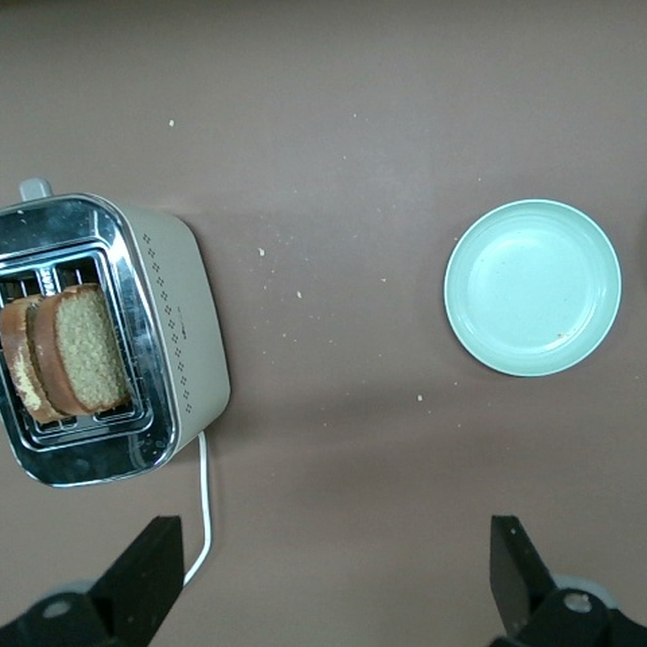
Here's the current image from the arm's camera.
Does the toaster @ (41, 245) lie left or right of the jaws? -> Left.
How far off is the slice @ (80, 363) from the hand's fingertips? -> 340mm.
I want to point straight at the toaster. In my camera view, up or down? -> Up.
